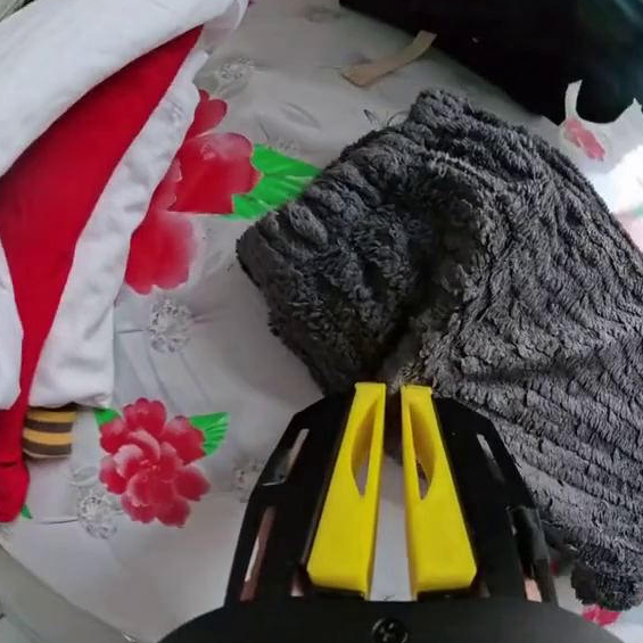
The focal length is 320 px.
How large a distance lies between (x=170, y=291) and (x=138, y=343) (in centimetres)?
4.8

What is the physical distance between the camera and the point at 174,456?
232mm

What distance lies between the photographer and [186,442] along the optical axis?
23.5 centimetres

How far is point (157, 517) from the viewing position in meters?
0.22

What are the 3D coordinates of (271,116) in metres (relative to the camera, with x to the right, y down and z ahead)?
(-0.060, -0.206, 0.296)

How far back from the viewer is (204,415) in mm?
241

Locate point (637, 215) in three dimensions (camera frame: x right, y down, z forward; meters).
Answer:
(0.509, -0.217, 0.354)

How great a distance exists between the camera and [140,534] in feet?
0.69

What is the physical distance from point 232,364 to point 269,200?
141mm

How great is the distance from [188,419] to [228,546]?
0.11 metres

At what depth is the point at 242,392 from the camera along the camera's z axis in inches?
9.70

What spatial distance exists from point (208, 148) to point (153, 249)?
0.353 ft

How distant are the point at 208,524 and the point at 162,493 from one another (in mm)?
46

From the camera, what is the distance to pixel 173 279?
0.26 m

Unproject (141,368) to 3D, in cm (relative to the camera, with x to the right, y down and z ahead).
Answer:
(-14.8, 3.1, 24.3)

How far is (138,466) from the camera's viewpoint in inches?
8.94

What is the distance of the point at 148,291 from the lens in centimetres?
25.4

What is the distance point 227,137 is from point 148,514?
0.34m
